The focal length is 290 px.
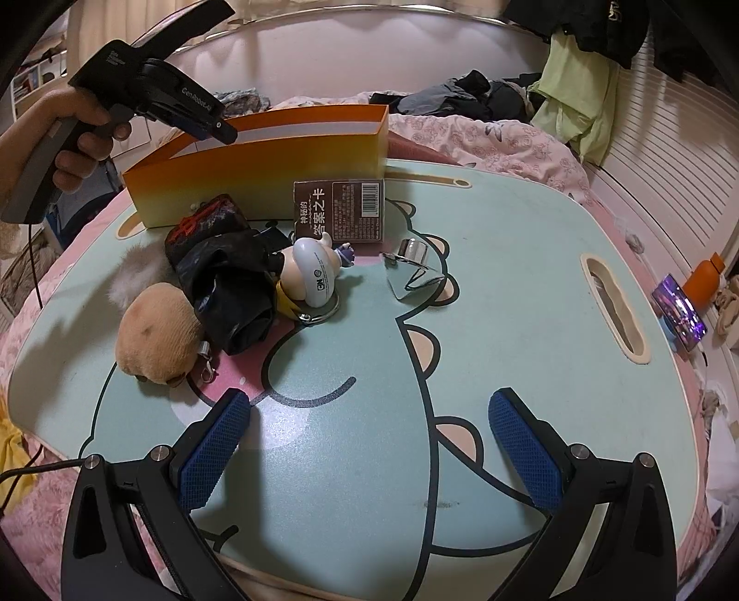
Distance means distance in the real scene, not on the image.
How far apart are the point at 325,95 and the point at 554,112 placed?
39.49 inches

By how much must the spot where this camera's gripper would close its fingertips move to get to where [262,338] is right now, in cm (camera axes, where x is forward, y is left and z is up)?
(0.5, 5.3, 2.5)

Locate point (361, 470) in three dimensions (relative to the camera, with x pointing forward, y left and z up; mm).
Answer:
(98, 3, -59)

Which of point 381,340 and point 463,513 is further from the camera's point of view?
point 381,340

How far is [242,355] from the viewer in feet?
0.430

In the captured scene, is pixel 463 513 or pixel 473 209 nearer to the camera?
pixel 463 513

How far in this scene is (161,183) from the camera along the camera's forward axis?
176mm

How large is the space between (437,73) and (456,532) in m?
1.428

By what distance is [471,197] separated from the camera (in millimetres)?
233

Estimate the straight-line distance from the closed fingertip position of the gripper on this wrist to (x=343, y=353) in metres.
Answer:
0.023

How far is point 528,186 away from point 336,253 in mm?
253

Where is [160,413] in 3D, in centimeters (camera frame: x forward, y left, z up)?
(10.9, 10.4, -4.9)

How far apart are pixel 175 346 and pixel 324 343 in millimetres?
72

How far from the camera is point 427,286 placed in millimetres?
158

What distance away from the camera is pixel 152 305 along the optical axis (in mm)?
108

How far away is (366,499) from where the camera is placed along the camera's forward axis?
0.091 meters

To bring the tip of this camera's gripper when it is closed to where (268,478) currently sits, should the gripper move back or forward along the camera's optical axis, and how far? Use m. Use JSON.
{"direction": "back", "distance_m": 0.035}

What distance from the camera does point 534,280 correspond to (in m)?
0.165

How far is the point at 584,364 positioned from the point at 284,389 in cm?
15.7

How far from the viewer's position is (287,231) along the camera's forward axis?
7.72 inches

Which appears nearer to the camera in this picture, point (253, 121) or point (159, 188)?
point (159, 188)

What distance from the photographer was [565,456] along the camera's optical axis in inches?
2.43

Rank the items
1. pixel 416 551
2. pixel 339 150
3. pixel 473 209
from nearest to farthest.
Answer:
pixel 416 551 → pixel 339 150 → pixel 473 209

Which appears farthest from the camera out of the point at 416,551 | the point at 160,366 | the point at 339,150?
the point at 339,150

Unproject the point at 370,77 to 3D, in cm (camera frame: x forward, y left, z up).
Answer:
(94.8, -0.6, 105.6)

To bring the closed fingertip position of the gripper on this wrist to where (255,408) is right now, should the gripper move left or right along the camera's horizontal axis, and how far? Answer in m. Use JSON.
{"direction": "left", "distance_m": 0.051}

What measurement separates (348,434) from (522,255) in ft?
0.543
